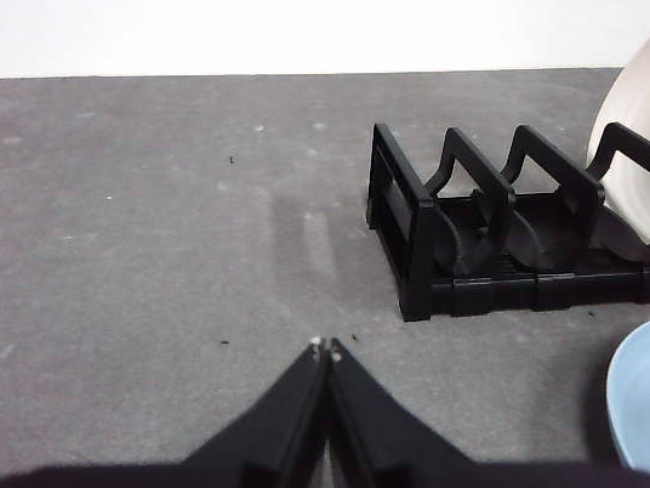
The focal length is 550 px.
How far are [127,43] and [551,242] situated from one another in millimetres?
574

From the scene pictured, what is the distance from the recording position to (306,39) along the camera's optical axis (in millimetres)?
726

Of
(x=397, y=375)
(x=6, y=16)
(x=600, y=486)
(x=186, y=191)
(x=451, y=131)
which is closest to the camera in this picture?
(x=600, y=486)

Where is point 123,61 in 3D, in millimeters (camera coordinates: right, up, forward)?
(-258, 234, 709)

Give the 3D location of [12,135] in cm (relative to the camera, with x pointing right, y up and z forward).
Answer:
(-30.1, 10.5, 53.5)

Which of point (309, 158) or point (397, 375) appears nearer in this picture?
point (397, 375)

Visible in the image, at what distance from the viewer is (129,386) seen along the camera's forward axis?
0.27 metres

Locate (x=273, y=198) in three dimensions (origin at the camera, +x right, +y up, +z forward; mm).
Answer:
(-41, 37, 442)

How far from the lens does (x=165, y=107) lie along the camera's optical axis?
2.015 feet

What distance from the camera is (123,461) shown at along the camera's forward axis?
0.781 ft

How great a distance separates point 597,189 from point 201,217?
10.42 inches

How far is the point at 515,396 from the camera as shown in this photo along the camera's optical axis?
275 millimetres

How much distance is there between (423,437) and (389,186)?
297 mm

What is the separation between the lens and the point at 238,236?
1.292ft

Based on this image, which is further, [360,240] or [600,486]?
[360,240]

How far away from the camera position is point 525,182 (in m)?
0.48

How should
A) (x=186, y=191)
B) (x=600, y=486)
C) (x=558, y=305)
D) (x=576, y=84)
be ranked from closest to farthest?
(x=600, y=486), (x=558, y=305), (x=186, y=191), (x=576, y=84)

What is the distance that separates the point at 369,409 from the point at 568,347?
249 millimetres

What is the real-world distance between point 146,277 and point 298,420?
0.28 meters

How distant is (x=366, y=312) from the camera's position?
0.33 metres

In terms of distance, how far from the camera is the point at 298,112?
614 millimetres

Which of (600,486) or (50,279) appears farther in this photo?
(50,279)

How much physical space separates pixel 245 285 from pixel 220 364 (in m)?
0.07
